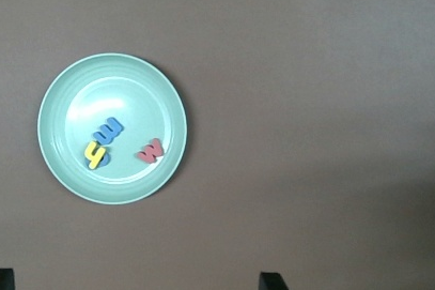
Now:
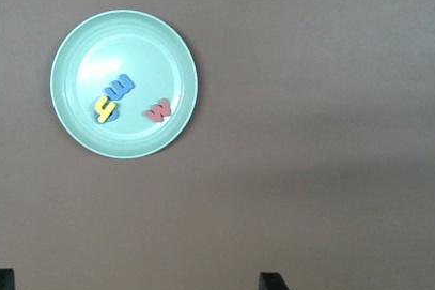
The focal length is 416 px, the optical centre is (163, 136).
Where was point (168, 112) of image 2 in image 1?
[160, 152]
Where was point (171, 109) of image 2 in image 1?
[163, 149]
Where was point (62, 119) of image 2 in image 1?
[52, 168]
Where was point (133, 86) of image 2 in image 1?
[122, 128]
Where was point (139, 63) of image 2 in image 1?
[126, 105]
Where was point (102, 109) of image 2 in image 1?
[92, 155]
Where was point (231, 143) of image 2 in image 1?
[229, 179]
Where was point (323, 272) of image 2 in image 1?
out of view
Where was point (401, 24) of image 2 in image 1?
[397, 37]
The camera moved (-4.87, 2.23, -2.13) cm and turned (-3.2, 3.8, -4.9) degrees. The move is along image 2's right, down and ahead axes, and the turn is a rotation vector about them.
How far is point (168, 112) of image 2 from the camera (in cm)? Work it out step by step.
Match in image 1: (160, 152)
Lens distortion: small
Corrected for the turn = (160, 152) rotated by (3.2, -3.8, 4.9) degrees = (132, 127)
Parallax in x = 132 - 168 = -36 px
Pixels from centre = 132 - 163 = -31 px
Depth = (focal length * move right - pixels from centre * move ahead) / parallax = (416 * (-4.87) - (-31) * (-2.13)) / (-36) = (-2025.92 - 66.03) / (-36) = -2091.95 / (-36) = 58.1 cm
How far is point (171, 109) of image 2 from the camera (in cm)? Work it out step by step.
Match in image 1: (163, 149)
Lens distortion: small
Corrected for the turn = (163, 149) rotated by (3.2, -3.8, 4.9) degrees = (135, 125)
Parallax in x = 135 - 171 = -36 px
Pixels from centre = 135 - 163 = -28 px
Depth = (focal length * move right - pixels from centre * move ahead) / parallax = (416 * (-4.87) - (-28) * (-2.13)) / (-36) = (-2025.92 - 59.64) / (-36) = -2085.56 / (-36) = 57.9 cm
